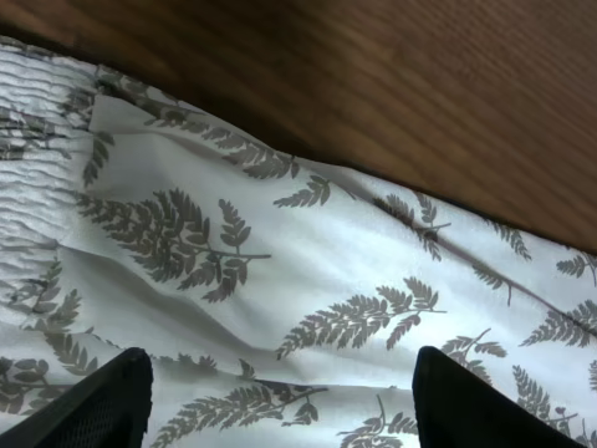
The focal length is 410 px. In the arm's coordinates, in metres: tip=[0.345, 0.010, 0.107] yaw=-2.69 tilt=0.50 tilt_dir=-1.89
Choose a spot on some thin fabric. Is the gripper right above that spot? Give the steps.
Thin fabric: at (100, 225)
Going straight down, the gripper lands at: (194, 272)
Error right in the image ~ -0.041 m
Error up in the image ~ 0.023 m
Image right, in the arm's axes = (cos(yaw), sin(yaw)) = (cos(-2.69), sin(-2.69)) = (-0.900, -0.436)
Image up, in the arm's axes = (-sin(yaw), cos(yaw)) = (0.436, -0.900)
Move = error right * image right + error up * image up = -0.041 * (-0.900, -0.436) + 0.023 * (0.436, -0.900) = (0.047, -0.003) m
Target = tip + move = (0.345, 0.010) + (0.047, -0.003) = (0.392, 0.007) m
Length of the move = sqrt(0.047**2 + (-0.003)**2) = 0.047 m
Lined up (within 0.02 m)? 0.047 >= 0.02, so no
